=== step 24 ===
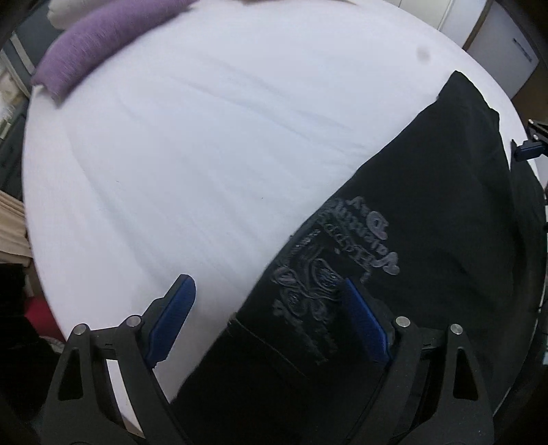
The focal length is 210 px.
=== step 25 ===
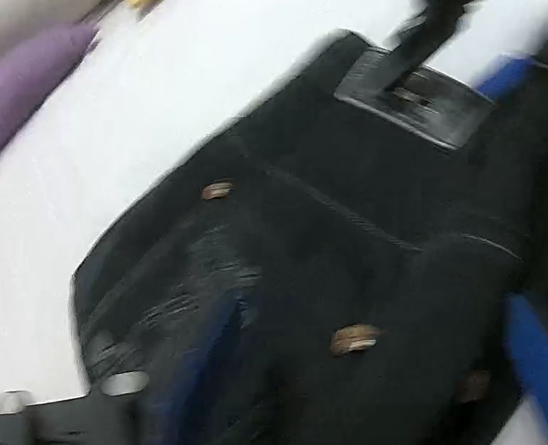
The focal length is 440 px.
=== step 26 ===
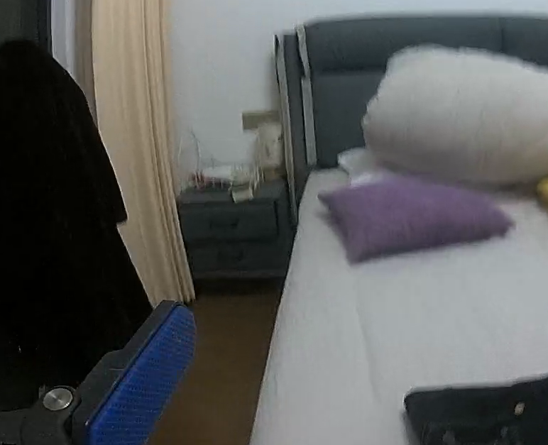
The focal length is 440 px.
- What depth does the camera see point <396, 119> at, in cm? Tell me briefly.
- 177.6 centimeters.
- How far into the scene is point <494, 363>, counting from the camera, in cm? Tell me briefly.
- Depth: 65.9 centimeters.
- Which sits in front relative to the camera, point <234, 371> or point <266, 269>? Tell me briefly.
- Closer: point <234, 371>
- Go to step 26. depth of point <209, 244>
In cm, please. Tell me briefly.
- Estimated at 243.3 centimeters.
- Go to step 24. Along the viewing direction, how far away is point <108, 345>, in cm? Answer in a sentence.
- It's roughly 5.6 centimeters from the lens.
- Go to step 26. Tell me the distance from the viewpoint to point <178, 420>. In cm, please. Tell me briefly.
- Estimated at 156.8 centimeters.
